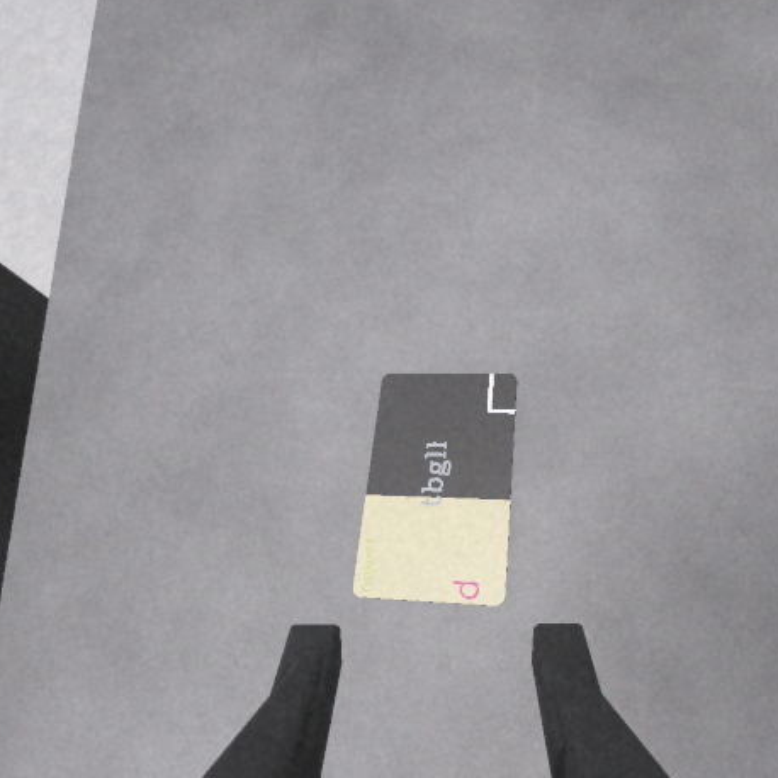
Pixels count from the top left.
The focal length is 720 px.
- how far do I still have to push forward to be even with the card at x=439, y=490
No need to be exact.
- around 108 millimeters
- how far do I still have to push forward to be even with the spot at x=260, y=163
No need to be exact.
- around 238 millimeters
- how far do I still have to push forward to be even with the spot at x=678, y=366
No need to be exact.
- around 124 millimeters
